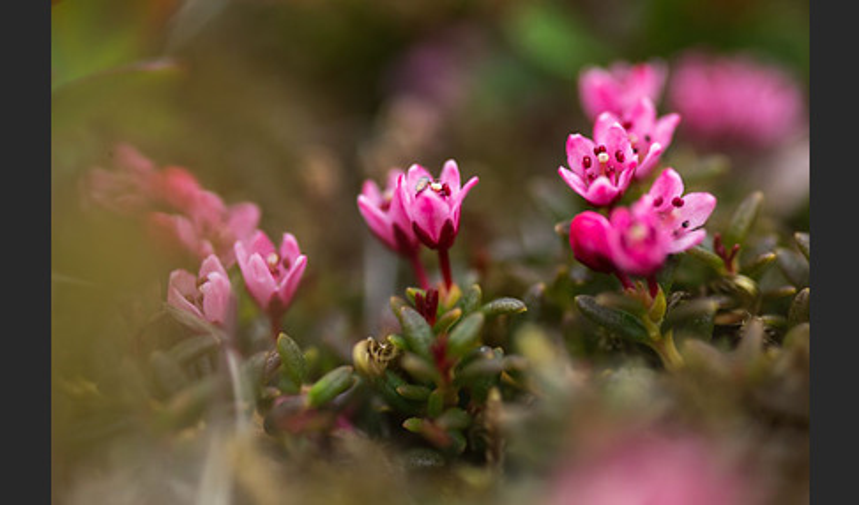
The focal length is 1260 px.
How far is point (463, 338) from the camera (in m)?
0.066
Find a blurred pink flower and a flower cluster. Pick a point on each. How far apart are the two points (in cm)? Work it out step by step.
Blurred pink flower: at (734, 101), depth ≈ 10.3 cm
Flower cluster: at (623, 168), depth ≈ 7.0 cm
Offset across the image ≈ 1.6 cm
Depth offset = 10.3 - 7.0 = 3.3 cm
Distance = √(offset across the image² + depth offset²) = √(1.6² + 3.3²) = 3.7 cm
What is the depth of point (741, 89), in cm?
10.4
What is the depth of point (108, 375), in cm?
7.0
